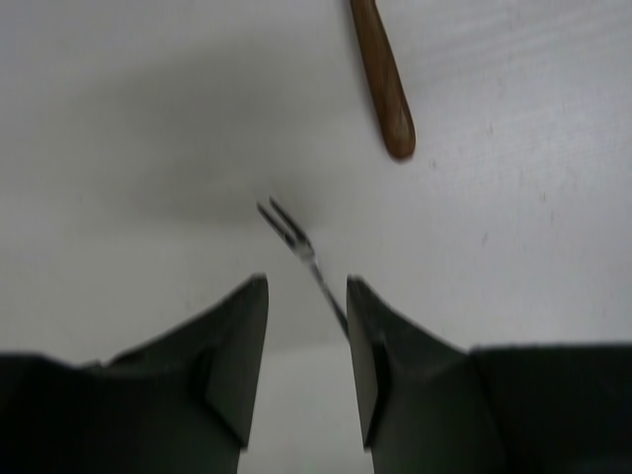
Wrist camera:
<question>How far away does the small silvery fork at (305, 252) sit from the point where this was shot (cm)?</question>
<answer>18.1 cm</answer>
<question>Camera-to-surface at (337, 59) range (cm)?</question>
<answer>13.6 cm</answer>
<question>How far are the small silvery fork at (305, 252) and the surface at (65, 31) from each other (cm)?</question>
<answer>12.4 cm</answer>
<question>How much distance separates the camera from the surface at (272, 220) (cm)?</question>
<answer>17.2 cm</answer>
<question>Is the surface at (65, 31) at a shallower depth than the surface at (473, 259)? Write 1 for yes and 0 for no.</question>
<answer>1</answer>
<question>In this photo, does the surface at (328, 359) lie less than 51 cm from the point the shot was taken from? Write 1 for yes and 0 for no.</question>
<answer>1</answer>
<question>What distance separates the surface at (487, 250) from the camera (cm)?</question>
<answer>17.6 cm</answer>
